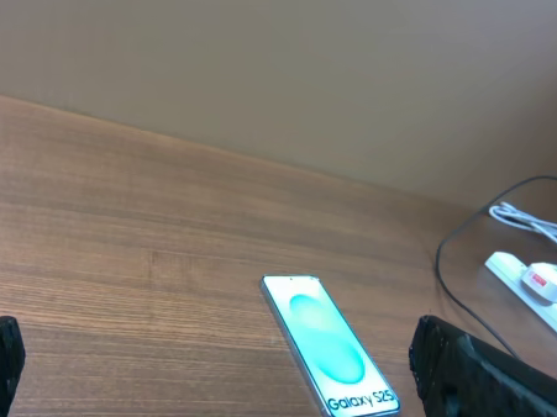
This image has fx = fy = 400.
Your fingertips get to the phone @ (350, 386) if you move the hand 0.101 m to the right, 0.196 m down and 0.141 m forward.
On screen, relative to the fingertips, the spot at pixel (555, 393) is lower.
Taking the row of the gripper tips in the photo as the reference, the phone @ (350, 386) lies below it.
